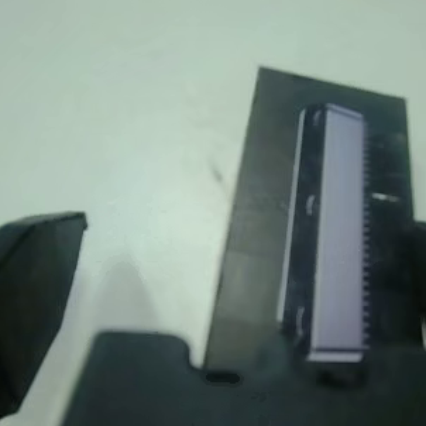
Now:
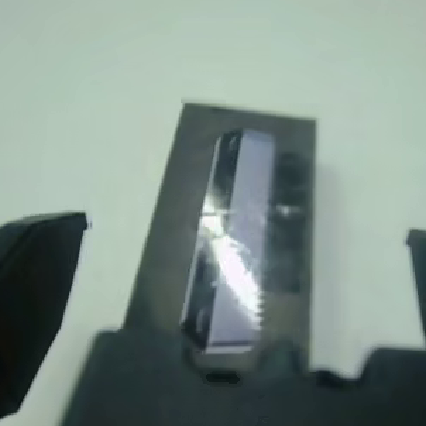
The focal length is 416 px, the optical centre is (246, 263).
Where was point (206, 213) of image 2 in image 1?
moved
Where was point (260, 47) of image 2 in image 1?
[266, 4]
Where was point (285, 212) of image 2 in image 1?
moved
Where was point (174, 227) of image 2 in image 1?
moved
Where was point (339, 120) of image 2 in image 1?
hidden
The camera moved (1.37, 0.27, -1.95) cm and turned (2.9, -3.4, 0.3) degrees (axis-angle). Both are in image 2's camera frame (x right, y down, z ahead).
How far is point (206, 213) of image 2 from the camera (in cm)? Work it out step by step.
Match in image 1: it moved, so can't triangulate
Depth ≈ 13.3 cm
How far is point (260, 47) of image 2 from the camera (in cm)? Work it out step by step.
Match in image 1: (266, 4)
Lens distortion: small
Corrected for the turn = (266, 4) rotated by (-2.9, 3.4, -0.3) degrees = (289, 31)
Shift in x = 289 − 260 = 29 px
Pixels from centre = 289 − 246 = 43 px
Depth = (focal length × move right − pixels from centre × move ahead) ÷ shift = (416 × 1.37 − 43 × (-1.95)) ÷ 29 = (569.92 − (-83.85)) ÷ 29 = 653.77 ÷ 29 = 22.5 cm
